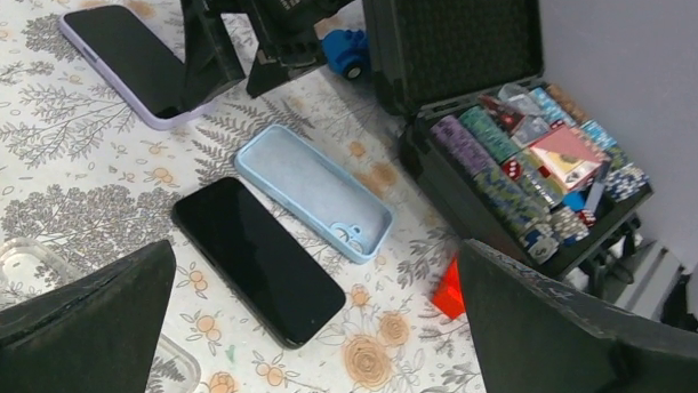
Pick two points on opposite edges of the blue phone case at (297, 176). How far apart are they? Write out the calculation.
Real size ≈ 15.5 cm
Edges: (251, 140), (382, 242)
Apparent size = √((382 - 251)² + (242 - 140)²) = 166 px
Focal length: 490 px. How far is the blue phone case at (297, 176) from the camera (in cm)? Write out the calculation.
Distance = focal length · real size / apparent size = 490 · 15.5 / 166 = 45.8 cm
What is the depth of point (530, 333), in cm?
9.7
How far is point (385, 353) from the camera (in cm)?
39.1
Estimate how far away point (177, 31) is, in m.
0.517
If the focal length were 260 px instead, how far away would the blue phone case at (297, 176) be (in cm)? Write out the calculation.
Distance = focal length · real size / apparent size = 260 · 15.5 / 166 = 24.3 cm
